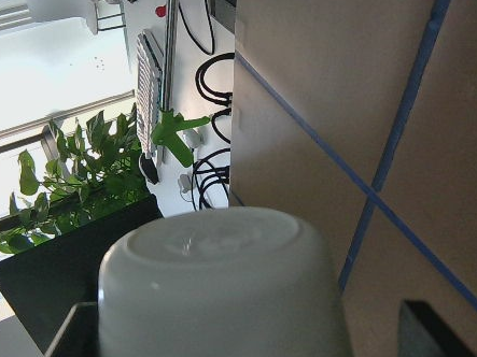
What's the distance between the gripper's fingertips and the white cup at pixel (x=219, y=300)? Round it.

2 inches

